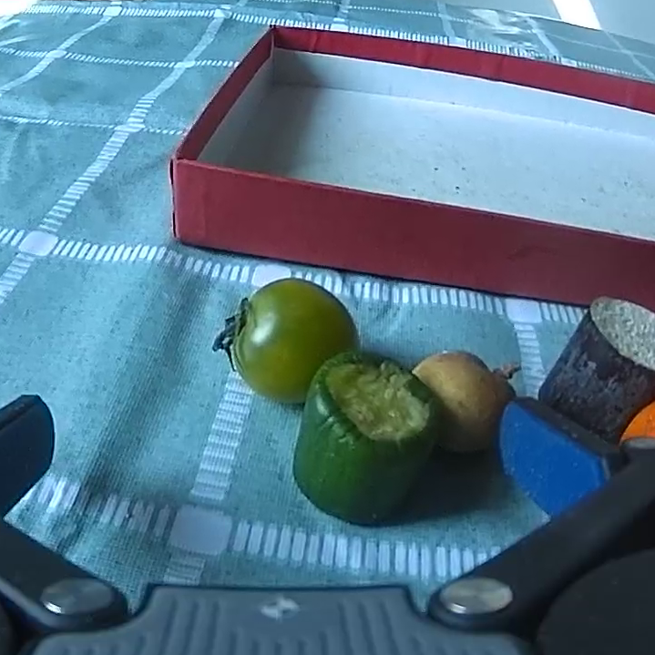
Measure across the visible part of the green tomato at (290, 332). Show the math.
Physical size ≈ 3.4 cm
Endpoints: (242, 380), (331, 293)
Size in pixels = √((331 - 242)² + (380 - 293)²) = 124 px
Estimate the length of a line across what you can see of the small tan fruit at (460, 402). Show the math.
Physical size ≈ 2.6 cm
Endpoints: (456, 452), (466, 351)
Size in pixels = √((466 - 456)² + (452 - 351)²) = 101 px
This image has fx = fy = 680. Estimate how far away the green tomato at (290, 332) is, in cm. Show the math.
Depth = focal length · physical size / size in pixels = 680 · 3.4 / 124 = 18.6 cm
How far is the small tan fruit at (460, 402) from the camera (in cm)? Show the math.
Depth = focal length · physical size / size in pixels = 680 · 2.6 / 101 = 17.5 cm
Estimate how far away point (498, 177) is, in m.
0.310
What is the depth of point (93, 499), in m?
0.153
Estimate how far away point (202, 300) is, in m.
0.226
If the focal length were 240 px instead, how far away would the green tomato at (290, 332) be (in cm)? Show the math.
Depth = focal length · physical size / size in pixels = 240 · 3.4 / 124 = 6.6 cm
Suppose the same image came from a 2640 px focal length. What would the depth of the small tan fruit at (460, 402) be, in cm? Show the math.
Depth = focal length · physical size / size in pixels = 2640 · 2.6 / 101 = 68.0 cm
